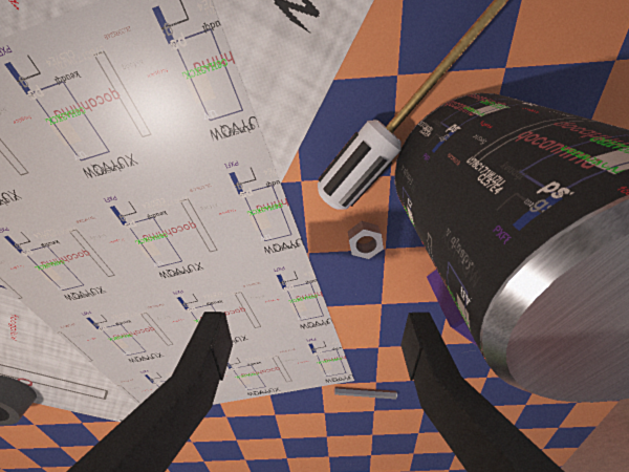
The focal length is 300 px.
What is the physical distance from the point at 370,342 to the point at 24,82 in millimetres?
262

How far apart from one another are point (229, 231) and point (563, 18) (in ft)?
0.636

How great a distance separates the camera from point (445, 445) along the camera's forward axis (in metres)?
0.341

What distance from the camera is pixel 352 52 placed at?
0.133 m

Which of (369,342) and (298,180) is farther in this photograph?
(369,342)

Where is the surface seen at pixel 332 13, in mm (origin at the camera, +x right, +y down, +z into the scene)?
(8, -95, 125)

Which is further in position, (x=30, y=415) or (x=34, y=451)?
(x=34, y=451)

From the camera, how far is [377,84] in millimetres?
140

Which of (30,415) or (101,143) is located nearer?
(101,143)

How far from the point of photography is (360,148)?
0.136 metres

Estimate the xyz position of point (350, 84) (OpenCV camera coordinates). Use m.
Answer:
(0.017, -0.072, 0.140)

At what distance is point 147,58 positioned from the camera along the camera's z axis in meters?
0.134

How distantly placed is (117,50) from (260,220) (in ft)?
0.340

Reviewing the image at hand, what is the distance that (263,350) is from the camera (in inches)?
9.77

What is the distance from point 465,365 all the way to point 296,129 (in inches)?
9.65

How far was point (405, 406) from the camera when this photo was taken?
296 mm

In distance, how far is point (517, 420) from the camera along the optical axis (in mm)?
310
